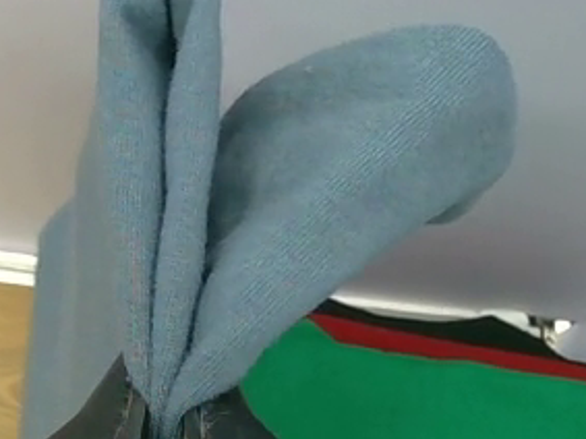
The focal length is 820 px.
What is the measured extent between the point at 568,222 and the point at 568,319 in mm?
150

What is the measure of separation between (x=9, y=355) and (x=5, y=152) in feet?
0.429

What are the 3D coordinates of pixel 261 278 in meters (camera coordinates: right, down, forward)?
(-0.005, 0.009, 0.118)

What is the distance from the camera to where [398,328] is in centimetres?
51.2

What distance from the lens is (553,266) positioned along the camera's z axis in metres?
0.470

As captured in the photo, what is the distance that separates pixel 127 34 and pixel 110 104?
1.2 centimetres

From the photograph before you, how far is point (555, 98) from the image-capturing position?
0.323 m

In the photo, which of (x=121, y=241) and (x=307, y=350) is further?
(x=307, y=350)

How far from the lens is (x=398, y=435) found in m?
0.391

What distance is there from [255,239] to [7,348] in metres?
0.363

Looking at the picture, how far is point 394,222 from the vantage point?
0.428 ft

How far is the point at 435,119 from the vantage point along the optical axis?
129mm

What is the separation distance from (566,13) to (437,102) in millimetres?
172

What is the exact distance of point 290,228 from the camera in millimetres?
121

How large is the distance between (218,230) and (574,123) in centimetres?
25.1

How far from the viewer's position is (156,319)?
113 millimetres

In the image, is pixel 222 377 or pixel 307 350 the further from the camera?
pixel 307 350

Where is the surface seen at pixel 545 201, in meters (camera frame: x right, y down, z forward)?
(0.118, -0.008, 0.402)

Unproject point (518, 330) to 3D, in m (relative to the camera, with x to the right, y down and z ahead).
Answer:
(0.140, 0.070, 0.530)

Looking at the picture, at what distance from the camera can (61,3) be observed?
0.278 m
